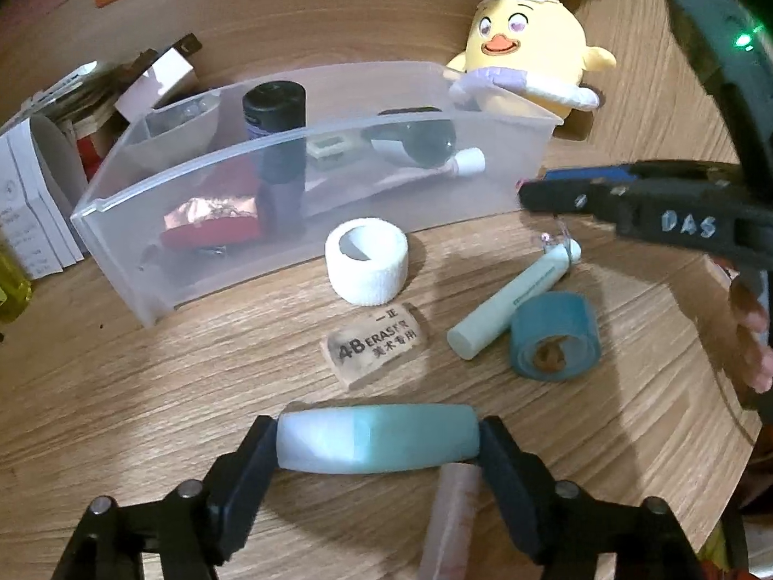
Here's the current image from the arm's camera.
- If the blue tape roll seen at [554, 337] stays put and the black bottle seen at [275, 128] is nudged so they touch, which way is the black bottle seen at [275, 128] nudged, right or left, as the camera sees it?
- right
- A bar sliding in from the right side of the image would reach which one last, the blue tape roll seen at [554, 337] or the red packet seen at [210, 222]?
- the red packet
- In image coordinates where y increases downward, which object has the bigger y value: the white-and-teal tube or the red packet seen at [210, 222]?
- the white-and-teal tube
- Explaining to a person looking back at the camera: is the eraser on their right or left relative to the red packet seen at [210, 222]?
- left
